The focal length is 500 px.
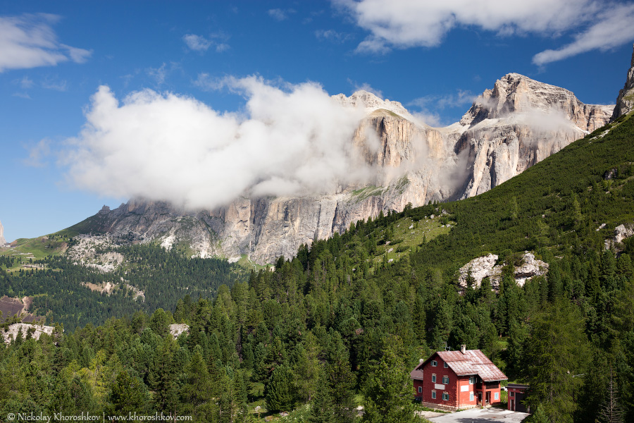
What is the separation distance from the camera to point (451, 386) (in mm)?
74312

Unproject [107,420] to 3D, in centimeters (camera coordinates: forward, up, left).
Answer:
(5419, -2284, 2292)

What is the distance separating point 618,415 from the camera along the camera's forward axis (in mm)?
48844

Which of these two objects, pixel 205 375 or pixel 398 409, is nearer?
pixel 398 409

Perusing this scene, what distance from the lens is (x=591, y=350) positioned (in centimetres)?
6631

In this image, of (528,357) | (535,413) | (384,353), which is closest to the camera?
(535,413)

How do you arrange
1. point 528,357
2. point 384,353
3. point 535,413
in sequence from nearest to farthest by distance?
point 535,413, point 384,353, point 528,357

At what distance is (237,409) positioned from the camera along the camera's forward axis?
259ft

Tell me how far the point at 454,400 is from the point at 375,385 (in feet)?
85.5

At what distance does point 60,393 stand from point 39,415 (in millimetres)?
4223

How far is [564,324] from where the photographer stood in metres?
54.6

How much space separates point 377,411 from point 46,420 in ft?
135

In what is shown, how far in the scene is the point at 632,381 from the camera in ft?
171

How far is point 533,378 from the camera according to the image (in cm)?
5469

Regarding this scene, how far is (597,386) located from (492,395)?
24946mm

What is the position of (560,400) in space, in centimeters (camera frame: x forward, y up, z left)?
(5241, -2000, -2574)

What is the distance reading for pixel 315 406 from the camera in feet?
207

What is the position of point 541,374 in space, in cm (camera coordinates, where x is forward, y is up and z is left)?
(5412, -1773, -2450)

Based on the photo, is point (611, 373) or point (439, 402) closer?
point (611, 373)

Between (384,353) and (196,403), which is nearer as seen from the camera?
(384,353)

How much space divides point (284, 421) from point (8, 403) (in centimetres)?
4204

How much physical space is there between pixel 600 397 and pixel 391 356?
22.3 meters

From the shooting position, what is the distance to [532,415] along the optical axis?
172ft
